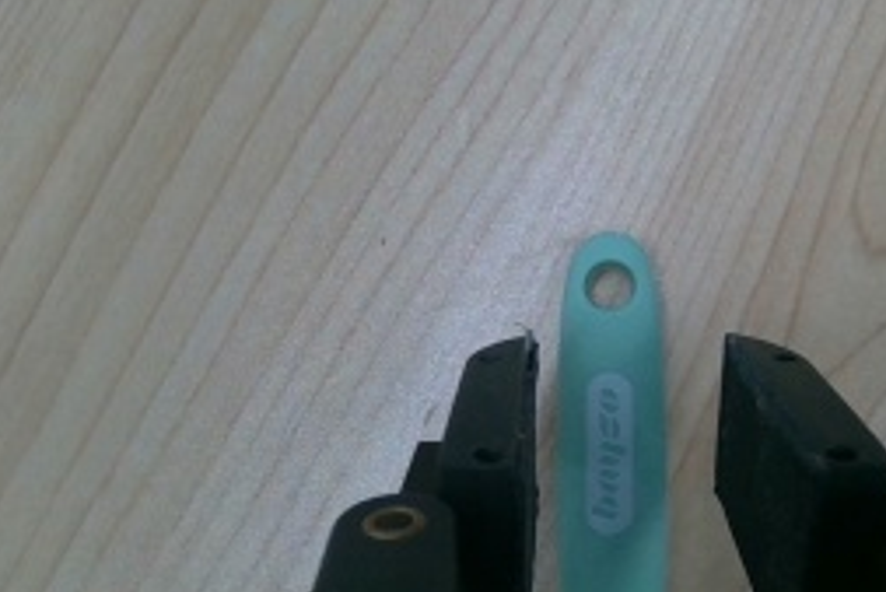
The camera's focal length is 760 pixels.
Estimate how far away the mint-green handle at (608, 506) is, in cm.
12.3
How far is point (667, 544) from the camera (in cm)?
12.3
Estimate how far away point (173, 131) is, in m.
0.134
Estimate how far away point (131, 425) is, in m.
0.134
